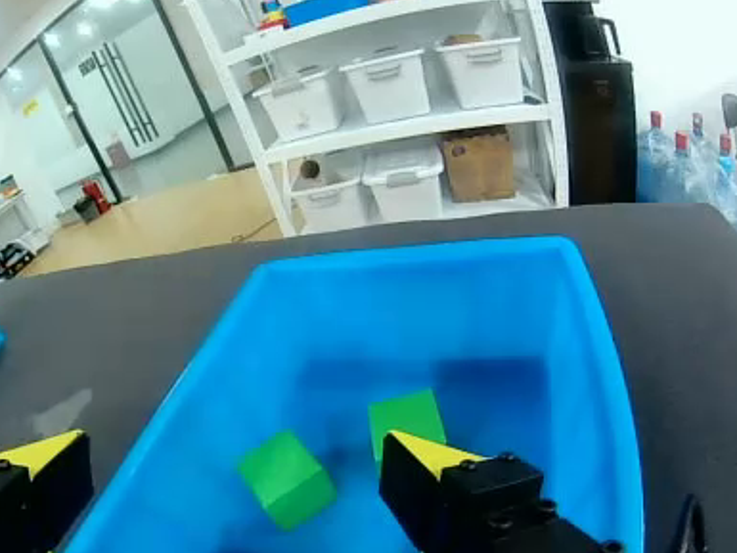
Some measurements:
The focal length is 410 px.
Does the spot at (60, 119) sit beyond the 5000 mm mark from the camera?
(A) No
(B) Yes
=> A
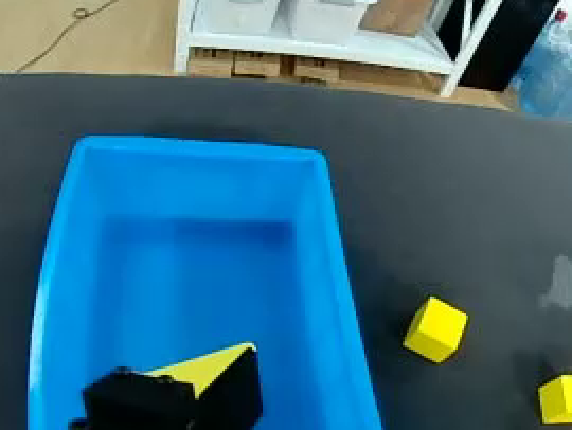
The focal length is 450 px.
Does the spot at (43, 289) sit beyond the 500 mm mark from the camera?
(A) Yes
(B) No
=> B
